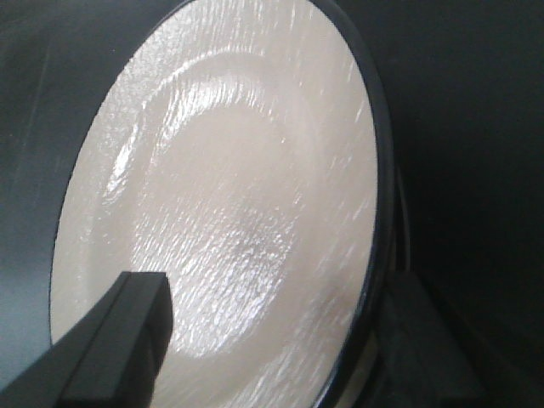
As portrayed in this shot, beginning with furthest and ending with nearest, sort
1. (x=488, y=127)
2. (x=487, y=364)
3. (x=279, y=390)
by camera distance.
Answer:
(x=488, y=127) > (x=279, y=390) > (x=487, y=364)

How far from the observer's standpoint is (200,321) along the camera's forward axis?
189 mm

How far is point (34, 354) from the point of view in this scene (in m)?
0.346

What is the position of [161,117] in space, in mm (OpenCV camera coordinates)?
(-64, -44, 242)

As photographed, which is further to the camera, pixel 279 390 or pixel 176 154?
pixel 176 154

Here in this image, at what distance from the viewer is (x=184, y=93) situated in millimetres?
232

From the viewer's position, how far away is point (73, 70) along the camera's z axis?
484mm

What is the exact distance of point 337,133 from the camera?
155mm

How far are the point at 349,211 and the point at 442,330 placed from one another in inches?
2.26

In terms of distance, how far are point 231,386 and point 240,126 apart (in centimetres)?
11.7

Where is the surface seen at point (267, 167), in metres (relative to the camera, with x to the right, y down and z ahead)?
(-0.002, -0.012, 0.192)

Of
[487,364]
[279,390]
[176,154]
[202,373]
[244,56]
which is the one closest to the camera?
[487,364]

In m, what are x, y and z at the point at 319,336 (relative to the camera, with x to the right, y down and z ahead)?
(0.014, 0.042, 0.123)

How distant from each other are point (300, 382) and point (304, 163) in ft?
0.281

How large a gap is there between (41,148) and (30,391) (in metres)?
0.474

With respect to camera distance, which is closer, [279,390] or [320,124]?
[279,390]

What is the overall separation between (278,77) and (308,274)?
8.8 cm

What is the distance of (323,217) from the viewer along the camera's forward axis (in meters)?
0.157

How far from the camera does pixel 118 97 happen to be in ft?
0.826

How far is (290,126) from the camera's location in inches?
7.24

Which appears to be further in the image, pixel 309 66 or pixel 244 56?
pixel 244 56

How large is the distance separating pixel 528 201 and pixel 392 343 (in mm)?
86

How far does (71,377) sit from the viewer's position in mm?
68
